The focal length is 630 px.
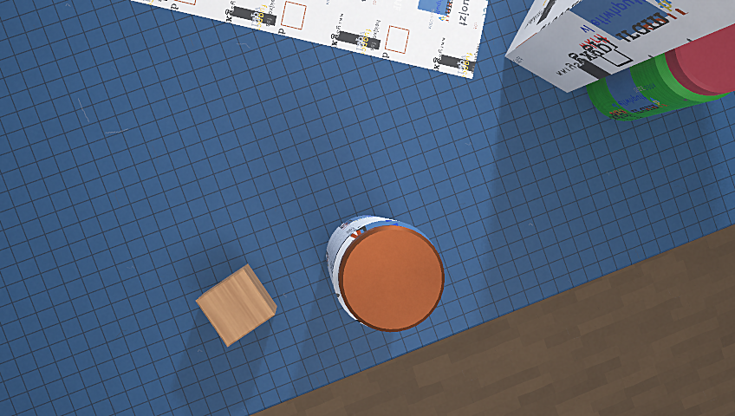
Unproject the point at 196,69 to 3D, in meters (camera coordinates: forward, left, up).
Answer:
(0.469, 0.127, 0.103)

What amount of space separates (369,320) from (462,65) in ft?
0.788

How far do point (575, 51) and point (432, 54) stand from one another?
0.112 m

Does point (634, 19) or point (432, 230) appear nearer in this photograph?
point (634, 19)

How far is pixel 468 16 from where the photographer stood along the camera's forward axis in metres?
0.489

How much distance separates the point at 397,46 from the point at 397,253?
20.9cm

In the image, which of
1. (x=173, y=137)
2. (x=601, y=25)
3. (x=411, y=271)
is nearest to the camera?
(x=411, y=271)

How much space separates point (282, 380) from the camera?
18.82 inches

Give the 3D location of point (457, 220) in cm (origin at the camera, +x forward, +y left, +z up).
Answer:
(49.0, -7.0, -1.0)

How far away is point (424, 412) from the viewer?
1.179m

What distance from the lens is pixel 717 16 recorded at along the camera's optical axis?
30.5 centimetres

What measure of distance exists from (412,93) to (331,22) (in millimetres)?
81

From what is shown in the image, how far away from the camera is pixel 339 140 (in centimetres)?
48.0

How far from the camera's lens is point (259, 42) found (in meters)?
0.474

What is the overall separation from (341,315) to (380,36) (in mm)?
215

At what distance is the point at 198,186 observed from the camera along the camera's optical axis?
470 millimetres

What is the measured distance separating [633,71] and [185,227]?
33.4cm

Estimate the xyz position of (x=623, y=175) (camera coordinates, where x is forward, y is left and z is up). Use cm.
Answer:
(50.3, -20.4, 2.6)

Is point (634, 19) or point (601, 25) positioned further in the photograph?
point (601, 25)

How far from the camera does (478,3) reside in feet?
1.606

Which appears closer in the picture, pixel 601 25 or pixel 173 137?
pixel 601 25

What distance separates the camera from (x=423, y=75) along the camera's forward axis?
0.486m

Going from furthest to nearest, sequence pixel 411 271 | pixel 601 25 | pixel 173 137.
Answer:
pixel 173 137, pixel 601 25, pixel 411 271
